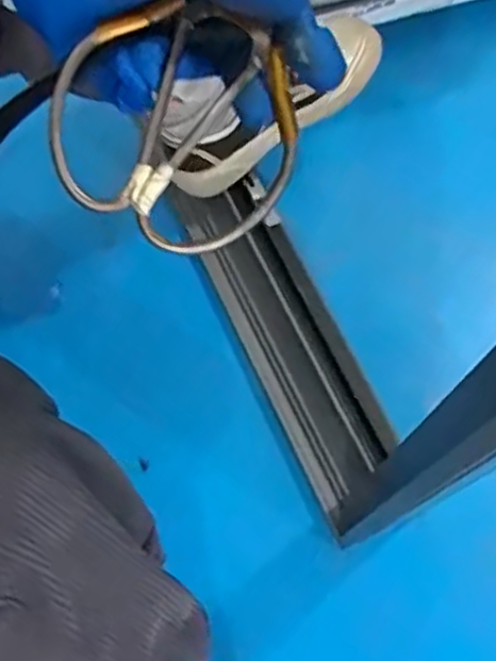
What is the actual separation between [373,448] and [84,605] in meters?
0.383

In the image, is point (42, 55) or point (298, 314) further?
point (298, 314)

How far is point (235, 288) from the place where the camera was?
0.763 metres

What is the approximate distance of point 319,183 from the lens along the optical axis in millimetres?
923

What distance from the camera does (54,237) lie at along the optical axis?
79.3cm

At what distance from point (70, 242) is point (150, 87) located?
1.653 ft

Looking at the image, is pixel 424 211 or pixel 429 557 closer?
pixel 429 557

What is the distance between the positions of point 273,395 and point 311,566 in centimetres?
16.1

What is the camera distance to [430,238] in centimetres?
89.4

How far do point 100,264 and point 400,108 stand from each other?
1.410 feet

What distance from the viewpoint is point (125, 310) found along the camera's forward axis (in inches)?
31.12

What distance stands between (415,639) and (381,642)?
0.030 m

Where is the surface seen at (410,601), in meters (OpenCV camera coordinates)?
(0.144, 0.241, 0.689)

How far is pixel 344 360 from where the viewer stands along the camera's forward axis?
0.718m

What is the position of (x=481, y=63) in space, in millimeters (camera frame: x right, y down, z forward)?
(291, -334, 924)

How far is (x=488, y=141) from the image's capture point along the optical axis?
926 millimetres

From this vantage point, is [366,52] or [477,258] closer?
[366,52]

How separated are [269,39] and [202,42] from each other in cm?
3.6

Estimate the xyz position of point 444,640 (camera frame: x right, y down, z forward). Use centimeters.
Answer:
(17.3, 27.3, 68.6)

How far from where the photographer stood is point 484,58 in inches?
36.33

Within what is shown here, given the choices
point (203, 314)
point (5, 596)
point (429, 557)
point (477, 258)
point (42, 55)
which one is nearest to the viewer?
point (5, 596)

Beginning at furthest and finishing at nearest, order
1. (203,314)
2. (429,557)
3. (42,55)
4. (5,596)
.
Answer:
1. (203,314)
2. (429,557)
3. (42,55)
4. (5,596)

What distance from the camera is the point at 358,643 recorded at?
0.686 m
